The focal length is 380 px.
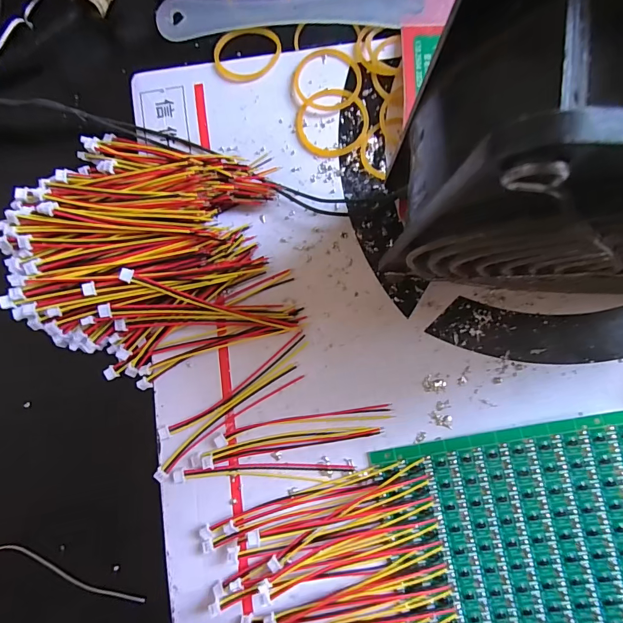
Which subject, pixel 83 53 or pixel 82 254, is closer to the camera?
pixel 82 254

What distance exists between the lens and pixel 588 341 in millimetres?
158

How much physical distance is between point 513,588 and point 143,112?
0.252 metres

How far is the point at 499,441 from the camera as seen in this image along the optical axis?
151 mm

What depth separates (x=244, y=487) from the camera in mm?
158

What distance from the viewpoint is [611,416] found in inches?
5.82

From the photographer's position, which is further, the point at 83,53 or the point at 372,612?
the point at 83,53

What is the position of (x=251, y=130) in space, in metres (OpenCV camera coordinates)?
(-0.027, -0.080, 0.171)

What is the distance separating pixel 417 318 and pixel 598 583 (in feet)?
0.394

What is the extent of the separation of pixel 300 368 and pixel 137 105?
140mm

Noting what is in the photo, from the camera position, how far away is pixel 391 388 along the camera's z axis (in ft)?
0.517

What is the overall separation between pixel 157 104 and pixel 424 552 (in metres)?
0.221

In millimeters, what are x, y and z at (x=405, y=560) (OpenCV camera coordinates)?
(37, 98, 151)

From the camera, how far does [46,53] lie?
178mm

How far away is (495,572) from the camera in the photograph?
149 mm

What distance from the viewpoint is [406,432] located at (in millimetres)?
156

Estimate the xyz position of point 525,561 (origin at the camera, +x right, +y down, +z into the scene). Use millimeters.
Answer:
(83, 97, 148)

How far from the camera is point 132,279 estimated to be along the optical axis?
151mm

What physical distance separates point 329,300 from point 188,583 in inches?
5.07

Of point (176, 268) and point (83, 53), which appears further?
point (83, 53)

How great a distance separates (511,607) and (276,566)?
0.092 meters
